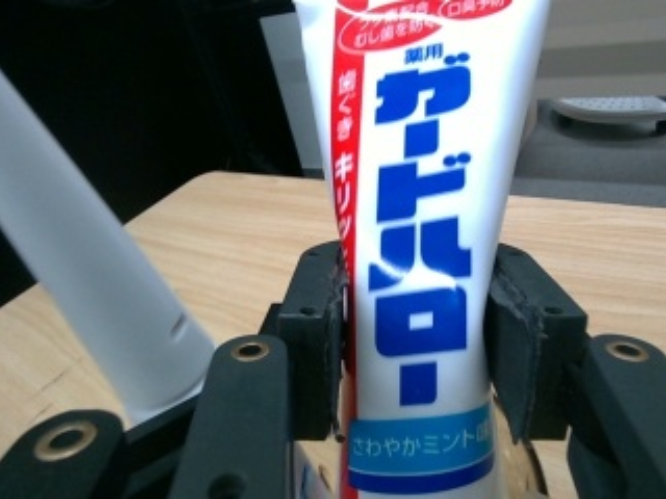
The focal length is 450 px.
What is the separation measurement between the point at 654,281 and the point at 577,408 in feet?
0.778

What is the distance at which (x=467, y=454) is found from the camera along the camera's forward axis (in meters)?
0.081

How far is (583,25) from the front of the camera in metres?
1.011

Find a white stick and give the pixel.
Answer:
[59,238]

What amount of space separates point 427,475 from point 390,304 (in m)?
0.032

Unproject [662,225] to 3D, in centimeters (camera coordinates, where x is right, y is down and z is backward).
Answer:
(22.0, -1.6, -28.3)

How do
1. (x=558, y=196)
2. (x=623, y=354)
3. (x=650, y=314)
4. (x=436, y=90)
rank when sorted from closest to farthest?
(x=623, y=354) → (x=436, y=90) → (x=650, y=314) → (x=558, y=196)

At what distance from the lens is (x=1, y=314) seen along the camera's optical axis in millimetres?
415

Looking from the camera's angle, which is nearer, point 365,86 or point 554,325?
point 554,325

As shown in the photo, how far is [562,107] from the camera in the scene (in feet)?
5.128

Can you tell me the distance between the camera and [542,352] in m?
0.068

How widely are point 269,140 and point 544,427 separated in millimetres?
1526

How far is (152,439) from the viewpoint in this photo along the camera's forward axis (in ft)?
0.212

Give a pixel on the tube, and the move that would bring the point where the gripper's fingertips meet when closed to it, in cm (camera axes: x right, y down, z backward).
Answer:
(421,208), offset (-0.2, -1.4, 2.6)

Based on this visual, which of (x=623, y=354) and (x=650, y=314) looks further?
(x=650, y=314)

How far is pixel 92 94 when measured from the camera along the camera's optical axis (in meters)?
1.212

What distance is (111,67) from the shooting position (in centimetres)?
124.1

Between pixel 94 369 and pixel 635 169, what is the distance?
146.5 centimetres

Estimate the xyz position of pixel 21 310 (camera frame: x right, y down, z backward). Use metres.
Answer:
(-0.266, 0.053, -0.411)
